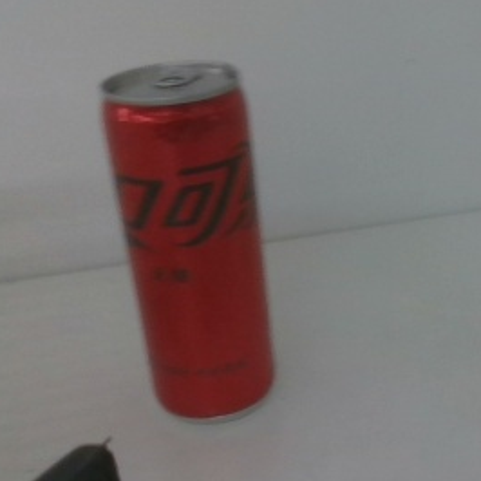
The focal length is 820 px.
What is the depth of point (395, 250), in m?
0.53
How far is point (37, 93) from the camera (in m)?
0.48
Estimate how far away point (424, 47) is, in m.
0.52
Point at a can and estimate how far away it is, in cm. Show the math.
Position in the image: (188, 239)
Edges: (168, 64), (212, 416)
Size in pixels = sqrt((212 - 168)**2 + (416 - 64)**2) = 355 px
Actual size ~ 15.3 cm
Depth = focal length * actual size / size in pixels = 820 * 15.3 / 355 = 35.3 cm
